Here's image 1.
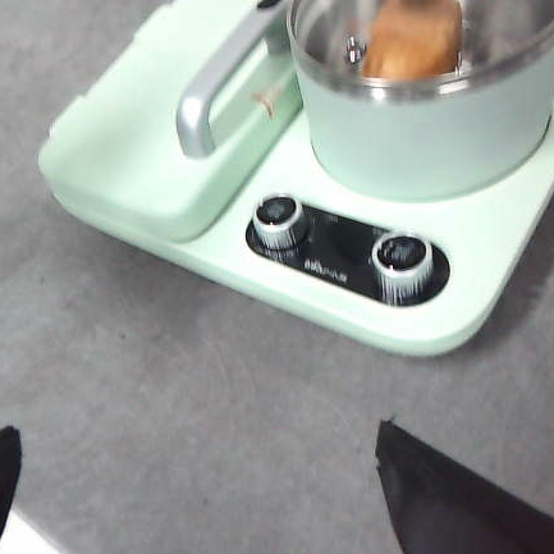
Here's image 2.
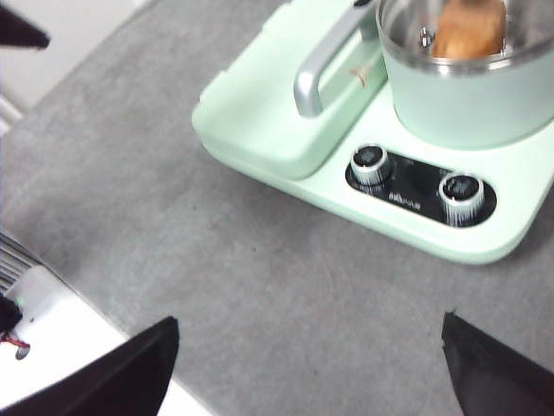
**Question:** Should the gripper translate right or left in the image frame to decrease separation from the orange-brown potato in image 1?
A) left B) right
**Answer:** B

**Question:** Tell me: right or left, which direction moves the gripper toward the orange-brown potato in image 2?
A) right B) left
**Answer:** A

